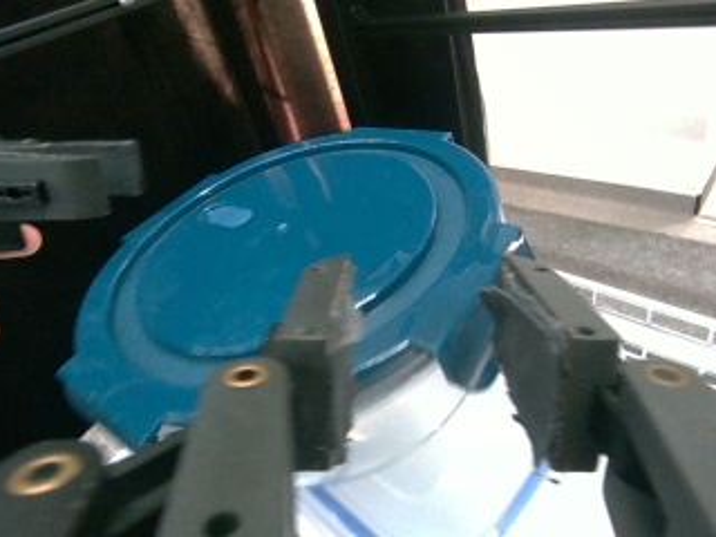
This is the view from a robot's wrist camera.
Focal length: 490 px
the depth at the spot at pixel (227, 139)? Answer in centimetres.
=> roughly 141.5cm
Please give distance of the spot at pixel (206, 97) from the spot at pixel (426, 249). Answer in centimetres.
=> roughly 132.8cm
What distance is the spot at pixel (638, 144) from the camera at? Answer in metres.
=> roughly 1.515m
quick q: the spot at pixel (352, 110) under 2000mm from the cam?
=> yep
